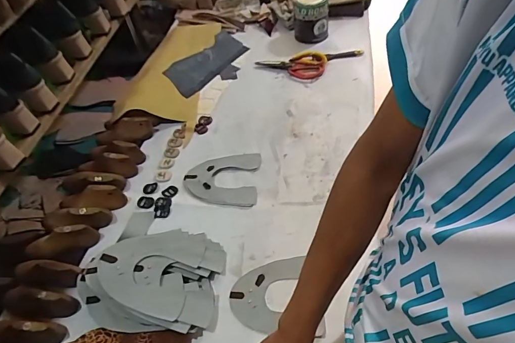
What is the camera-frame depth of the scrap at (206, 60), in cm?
108.4
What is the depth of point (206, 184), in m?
0.812
